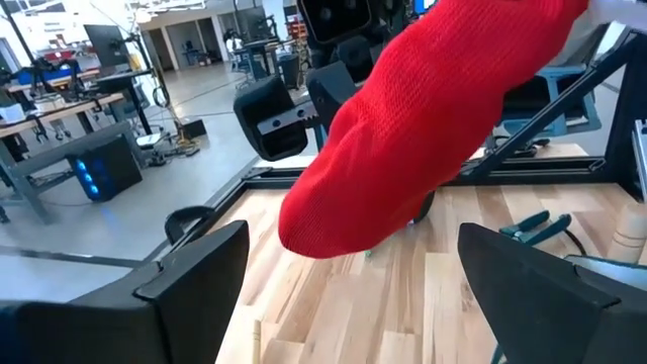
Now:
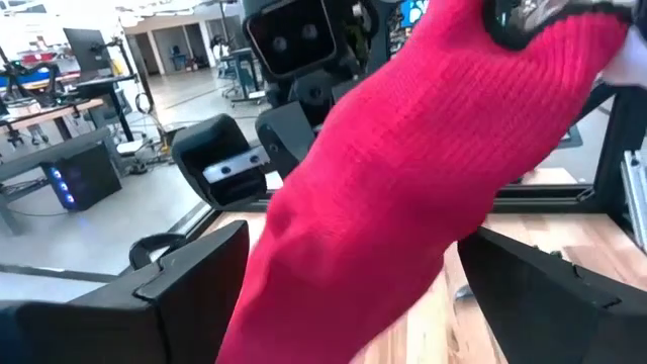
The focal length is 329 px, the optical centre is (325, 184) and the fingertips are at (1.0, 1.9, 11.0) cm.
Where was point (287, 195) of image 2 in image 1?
[350, 106]
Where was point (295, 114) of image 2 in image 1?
[340, 70]
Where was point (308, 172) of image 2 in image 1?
[365, 91]
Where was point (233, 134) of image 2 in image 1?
[281, 93]
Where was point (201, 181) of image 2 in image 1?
[255, 132]
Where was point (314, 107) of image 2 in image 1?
[353, 67]
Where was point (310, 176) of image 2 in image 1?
[367, 93]
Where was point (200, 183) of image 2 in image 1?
[255, 134]
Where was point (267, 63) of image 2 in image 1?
[314, 31]
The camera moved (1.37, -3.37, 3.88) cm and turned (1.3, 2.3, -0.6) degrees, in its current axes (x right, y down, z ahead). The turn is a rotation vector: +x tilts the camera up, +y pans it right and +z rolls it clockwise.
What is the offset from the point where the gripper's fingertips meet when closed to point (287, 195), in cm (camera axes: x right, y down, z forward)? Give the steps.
In image 1: (350, 106)
Lens distortion: small
With the camera's turn undone = (350, 106) rotated by (-1.3, -2.3, 0.6) degrees = (337, 114)
Parallax in y = 114 - 195 = -81 px
Pixels from centre = 114 - 184 = -70 px
Depth = (focal length * move down - pixels from centre * move ahead) / parallax = (329 * (-3.37) - (-70) * 3.88) / (-81) = (-1108.73 - (-271.6)) / (-81) = -837.13 / (-81) = 10.3 cm
Right of the camera = (x - centre x) * depth / focal length = (287 - 325) * 10.3 / 329 = -1.2 cm
Down from the camera = (y - centre y) * depth / focal length = (195 - 184) * 10.3 / 329 = 0.3 cm
Offset = (right, down, depth) - fingertips = (-1.2, 0.3, 10.3) - (1.0, 1.9, 11.0) = (-2.2, -1.6, -0.7) cm
If I closed now, would that point be between the fingertips? maybe
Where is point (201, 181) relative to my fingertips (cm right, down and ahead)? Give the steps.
In image 1: (255, 132)
Lens distortion: small
With the camera's turn undone = (255, 132) rotated by (-1.3, -2.3, 0.6) degrees = (242, 138)
Parallax in y = 138 - 181 = -43 px
Pixels from centre = 138 - 184 = -46 px
Depth = (focal length * move down - pixels from centre * move ahead) / parallax = (329 * (-3.37) - (-46) * 3.88) / (-43) = (-1108.73 - (-178.48)) / (-43) = -930.25 / (-43) = 21.6 cm
Right of the camera = (x - centre x) * depth / focal length = (201 - 325) * 21.6 / 329 = -8.1 cm
Down from the camera = (y - centre y) * depth / focal length = (181 - 184) * 21.6 / 329 = -0.2 cm
Offset = (right, down, depth) - fingertips = (-8.1, -0.2, 21.6) - (1.0, 1.9, 11.0) = (-9.1, -2.1, 10.6) cm
If I closed now, would that point be between the fingertips? no
